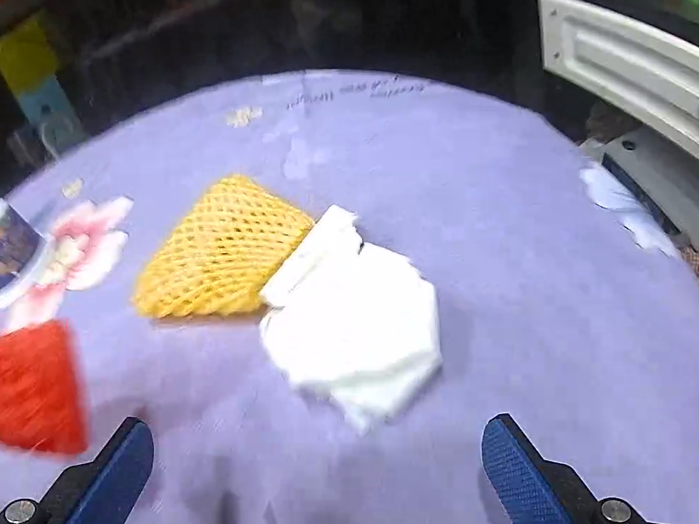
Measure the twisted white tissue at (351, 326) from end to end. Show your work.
Physical size ≈ 6.7 cm
Edge pixels: (300, 389), (407, 259)
Size in pixels = √((407 − 300)² + (389 − 259)²) = 168 px
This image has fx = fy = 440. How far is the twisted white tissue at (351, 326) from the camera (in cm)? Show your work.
Distance = focal length × physical size / size in pixels = 440 × 6.7 / 168 = 17.5 cm
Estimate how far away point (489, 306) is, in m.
0.177
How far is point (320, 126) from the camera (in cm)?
32.4
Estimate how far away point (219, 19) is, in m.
1.448
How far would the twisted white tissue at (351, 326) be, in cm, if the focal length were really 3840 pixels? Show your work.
Distance = focal length × physical size / size in pixels = 3840 × 6.7 / 168 = 153.1 cm
